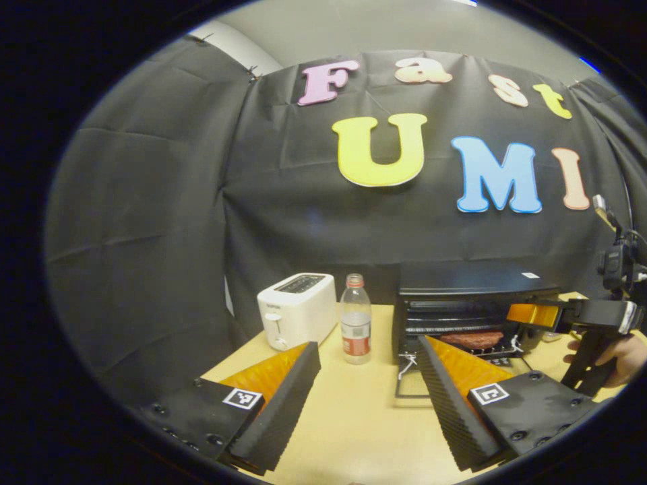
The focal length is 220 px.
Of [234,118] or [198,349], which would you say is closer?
[198,349]

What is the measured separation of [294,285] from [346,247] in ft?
0.93

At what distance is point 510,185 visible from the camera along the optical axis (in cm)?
52.9

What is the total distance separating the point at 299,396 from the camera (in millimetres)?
89

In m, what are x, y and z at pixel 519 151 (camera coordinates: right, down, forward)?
(0.721, -0.415, 0.492)

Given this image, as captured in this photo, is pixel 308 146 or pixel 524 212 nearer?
pixel 524 212

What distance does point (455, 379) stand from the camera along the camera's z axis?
7.0 centimetres

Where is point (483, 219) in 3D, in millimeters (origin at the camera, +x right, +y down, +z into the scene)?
(537, -96, 581)

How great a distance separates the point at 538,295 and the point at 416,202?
1.679 feet

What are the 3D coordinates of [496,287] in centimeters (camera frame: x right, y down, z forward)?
(32.2, 9.7, 30.2)

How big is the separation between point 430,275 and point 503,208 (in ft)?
1.49

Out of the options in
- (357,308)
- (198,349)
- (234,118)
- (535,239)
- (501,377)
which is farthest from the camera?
(234,118)

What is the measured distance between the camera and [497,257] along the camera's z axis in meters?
0.57

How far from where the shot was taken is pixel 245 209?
876 millimetres

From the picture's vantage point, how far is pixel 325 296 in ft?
1.81

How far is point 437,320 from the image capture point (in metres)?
0.43

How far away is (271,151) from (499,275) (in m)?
0.94

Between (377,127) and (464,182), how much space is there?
1.303ft

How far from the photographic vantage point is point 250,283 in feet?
2.96

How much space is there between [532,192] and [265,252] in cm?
110.4

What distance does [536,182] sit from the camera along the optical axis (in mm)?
477

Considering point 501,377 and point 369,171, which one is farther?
point 369,171

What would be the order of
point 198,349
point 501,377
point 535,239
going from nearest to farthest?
point 501,377 → point 535,239 → point 198,349
